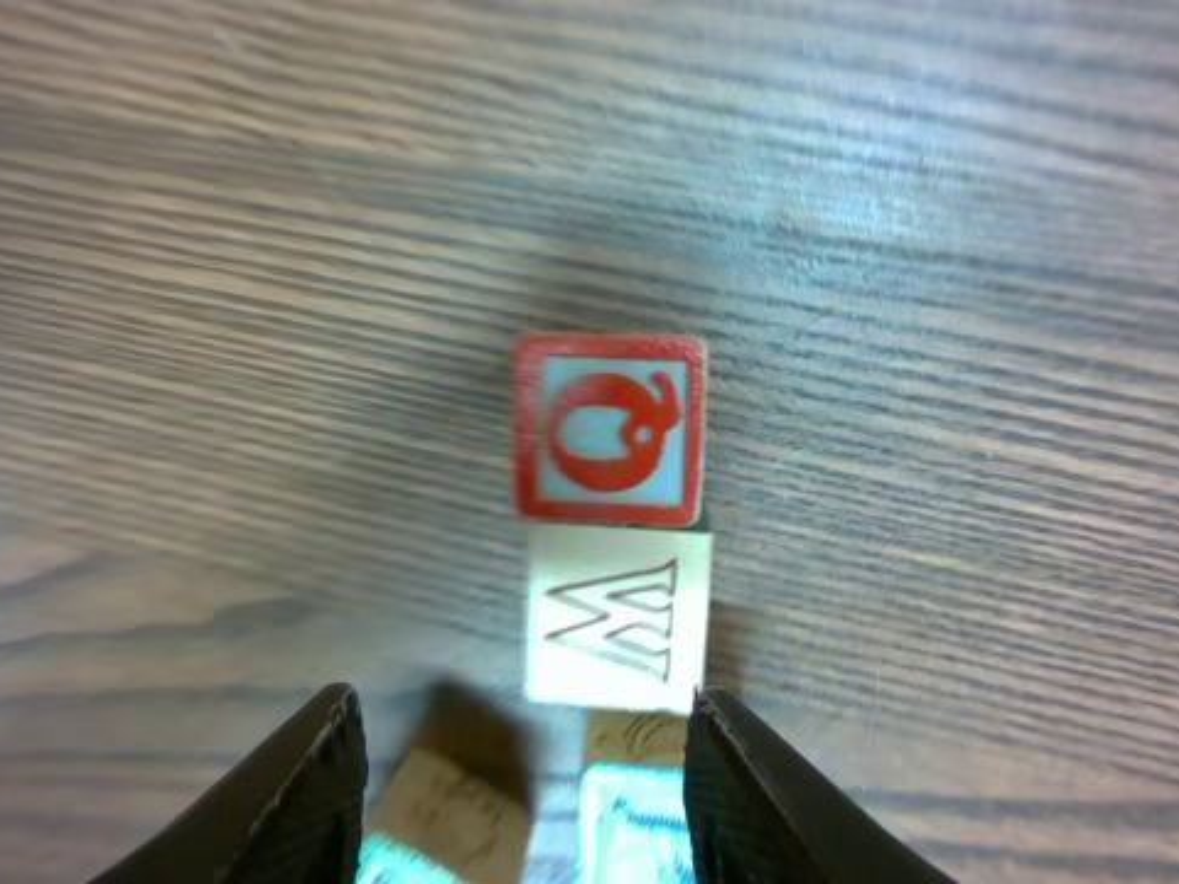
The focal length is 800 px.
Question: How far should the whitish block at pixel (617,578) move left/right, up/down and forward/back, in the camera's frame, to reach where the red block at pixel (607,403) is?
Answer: 0.002 m left, 0.028 m up, 0.003 m back

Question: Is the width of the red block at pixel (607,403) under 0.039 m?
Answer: yes

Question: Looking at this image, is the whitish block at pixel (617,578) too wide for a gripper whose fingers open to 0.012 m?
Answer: yes

